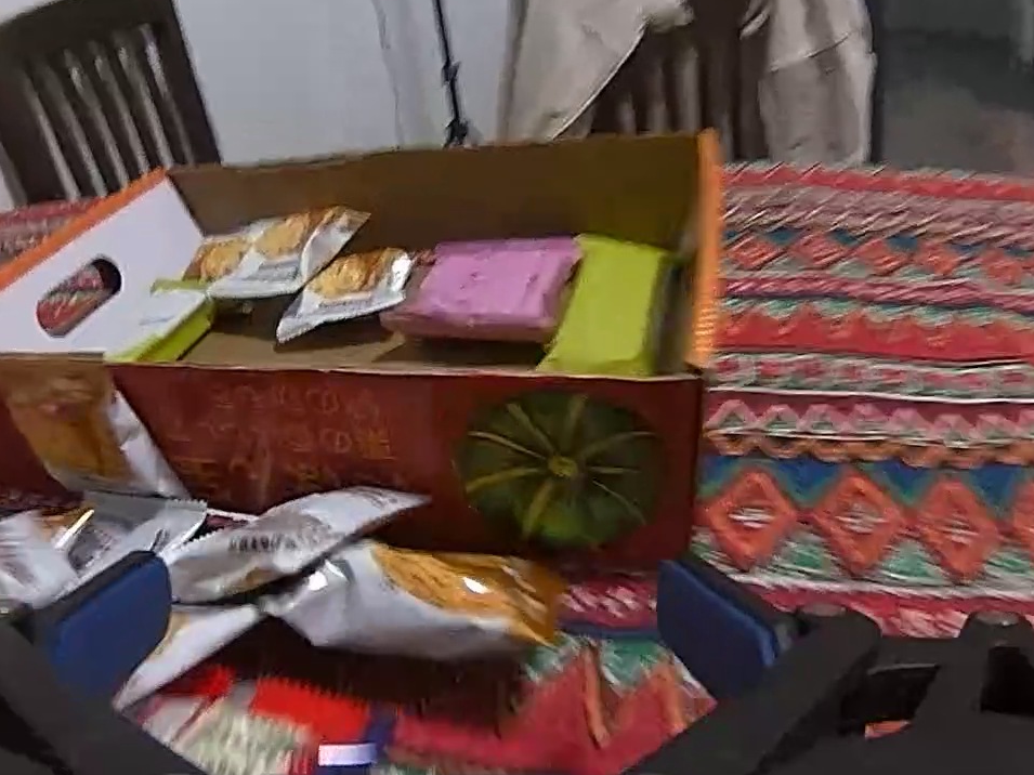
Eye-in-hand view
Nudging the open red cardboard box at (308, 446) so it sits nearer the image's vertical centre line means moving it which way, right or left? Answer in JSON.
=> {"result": "right"}
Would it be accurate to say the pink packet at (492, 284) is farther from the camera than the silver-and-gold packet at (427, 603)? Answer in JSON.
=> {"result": "yes"}
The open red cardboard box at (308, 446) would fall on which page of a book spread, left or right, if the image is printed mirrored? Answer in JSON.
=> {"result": "right"}
